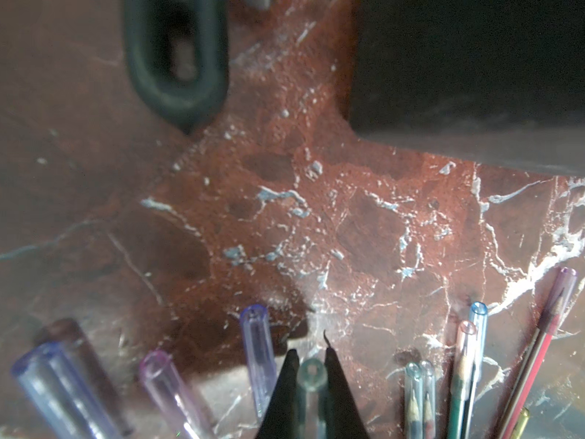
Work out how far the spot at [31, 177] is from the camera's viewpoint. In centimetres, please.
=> about 6.6 cm
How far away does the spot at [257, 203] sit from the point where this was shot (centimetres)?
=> about 8.6 cm
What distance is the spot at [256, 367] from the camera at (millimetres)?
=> about 96 mm
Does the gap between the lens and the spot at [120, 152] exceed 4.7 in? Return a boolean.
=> false
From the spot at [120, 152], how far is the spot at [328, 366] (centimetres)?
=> about 8.7 cm
